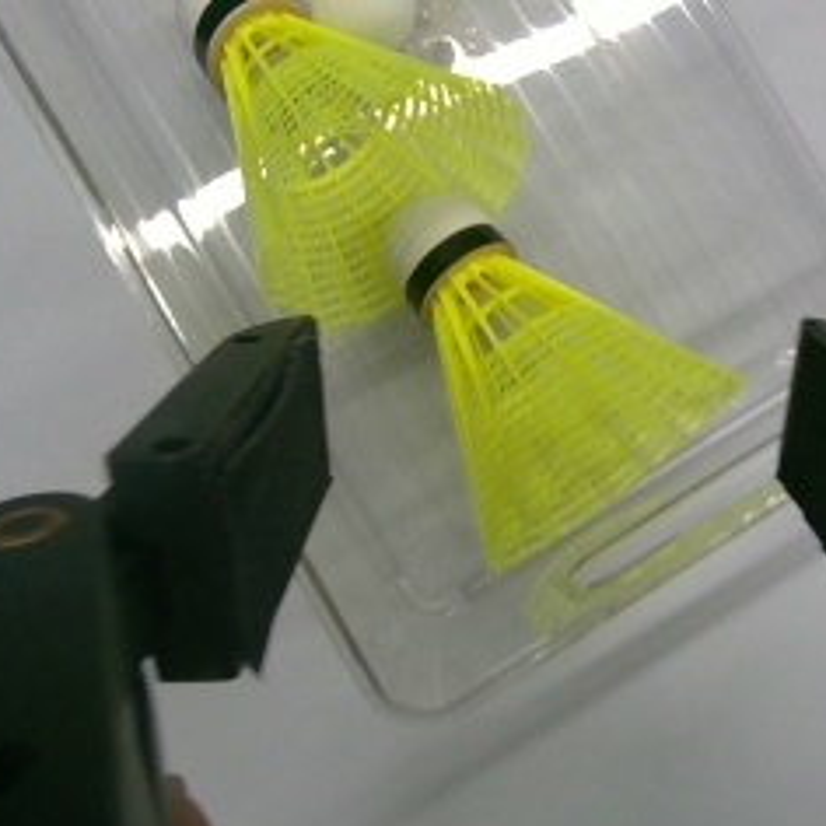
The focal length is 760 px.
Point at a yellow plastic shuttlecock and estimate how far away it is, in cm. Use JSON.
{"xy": [579, 393], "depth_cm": 15.8}
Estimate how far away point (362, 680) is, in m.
0.188
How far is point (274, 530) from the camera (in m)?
0.087
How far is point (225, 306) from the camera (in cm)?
18.8
